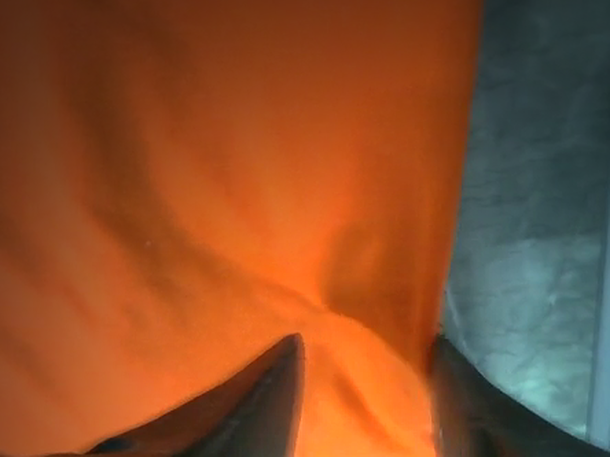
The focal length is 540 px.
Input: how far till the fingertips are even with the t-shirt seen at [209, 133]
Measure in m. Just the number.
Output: 0.032
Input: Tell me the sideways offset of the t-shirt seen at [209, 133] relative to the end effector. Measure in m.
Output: left 0.038
